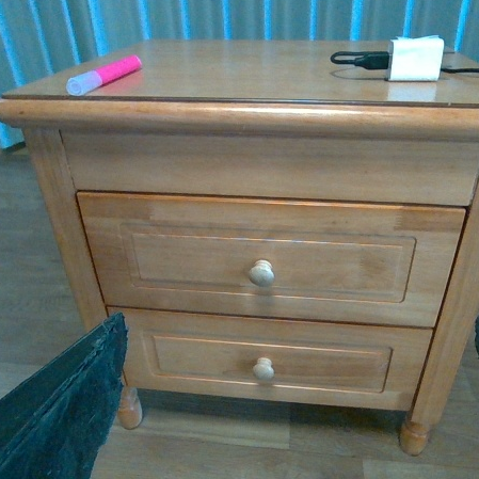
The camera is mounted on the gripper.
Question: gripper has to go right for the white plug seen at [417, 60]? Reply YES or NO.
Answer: YES

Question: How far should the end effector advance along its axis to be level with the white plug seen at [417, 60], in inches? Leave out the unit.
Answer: 13.4

